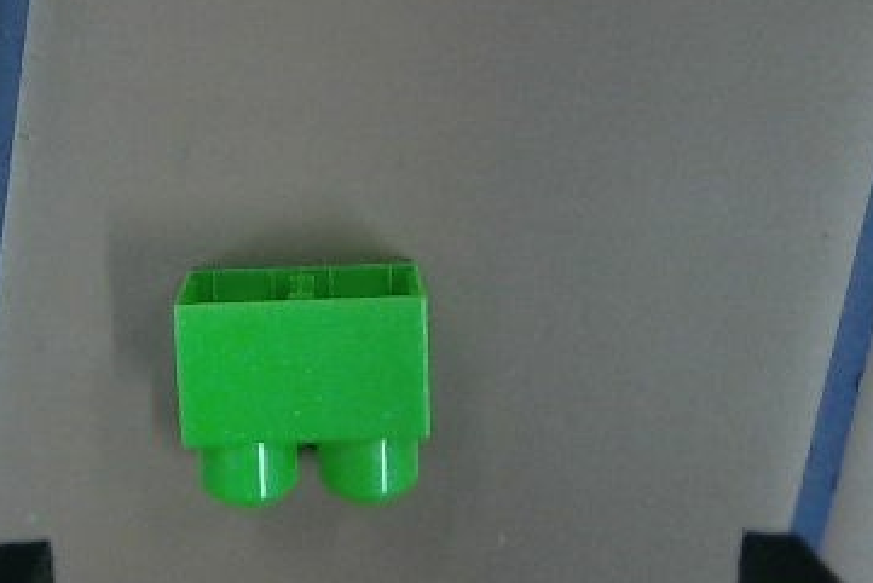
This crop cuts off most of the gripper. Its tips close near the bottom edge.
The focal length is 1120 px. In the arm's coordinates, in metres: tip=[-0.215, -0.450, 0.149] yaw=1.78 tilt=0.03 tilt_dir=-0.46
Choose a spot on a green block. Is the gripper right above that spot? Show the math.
Green block: at (305, 354)
Going straight down, the gripper lands at: (368, 341)
Gap right in the image ~ -0.015 m
Gap up in the image ~ -0.003 m
Image right, in the arm's axes = (cos(yaw), sin(yaw)) = (cos(1.78), sin(1.78)) = (-0.208, 0.978)
Image up, in the arm's axes = (-sin(yaw), cos(yaw)) = (-0.978, -0.208)
Move = gap right * image right + gap up * image up = -0.015 * (-0.208, 0.978) + (-0.003) * (-0.978, -0.208) = (0.006, -0.014) m
Goal = tip + move = (-0.215, -0.450) + (0.006, -0.014) = (-0.209, -0.464) m
Length of the move = sqrt(0.006**2 + (-0.014)**2) = 0.015 m
Lined up (within 0.02 m)? 0.015 < 0.02, so yes
